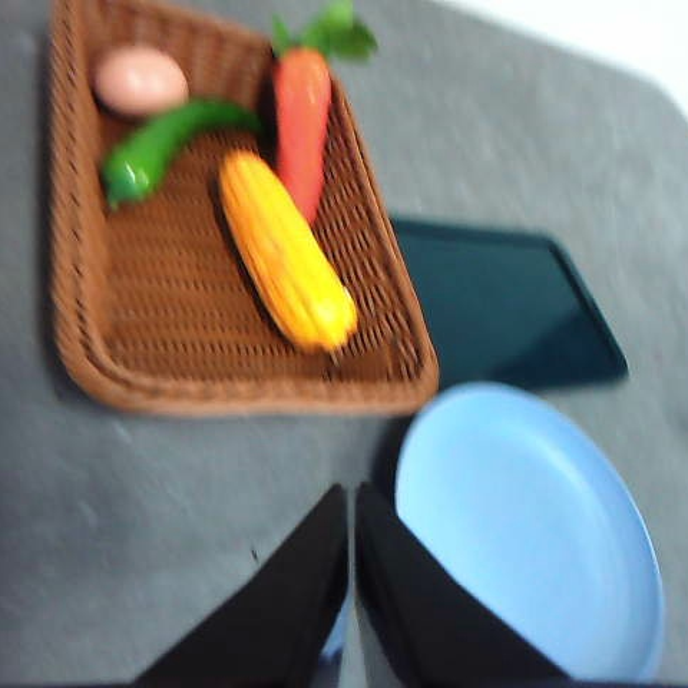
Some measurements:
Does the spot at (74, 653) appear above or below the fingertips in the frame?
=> below
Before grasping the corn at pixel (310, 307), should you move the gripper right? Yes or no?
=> no
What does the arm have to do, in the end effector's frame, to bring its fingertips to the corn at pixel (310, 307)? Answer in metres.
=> 0.024 metres left; 0.036 metres down; 0.239 metres forward
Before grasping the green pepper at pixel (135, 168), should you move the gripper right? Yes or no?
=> no
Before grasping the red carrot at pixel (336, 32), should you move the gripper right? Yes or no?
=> no
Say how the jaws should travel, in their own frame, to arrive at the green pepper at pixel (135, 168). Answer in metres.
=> 0.122 metres left; 0.036 metres up; 0.271 metres forward
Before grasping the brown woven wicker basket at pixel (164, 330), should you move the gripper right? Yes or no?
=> no
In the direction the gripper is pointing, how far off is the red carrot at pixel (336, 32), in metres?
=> approx. 0.382 metres
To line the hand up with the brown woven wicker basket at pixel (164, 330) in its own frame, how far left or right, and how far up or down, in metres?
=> 0.103 metres left; 0.046 metres down
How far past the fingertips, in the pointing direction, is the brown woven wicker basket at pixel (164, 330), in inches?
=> approx. 9.0 inches
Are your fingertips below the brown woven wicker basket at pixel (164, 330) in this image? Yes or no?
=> yes
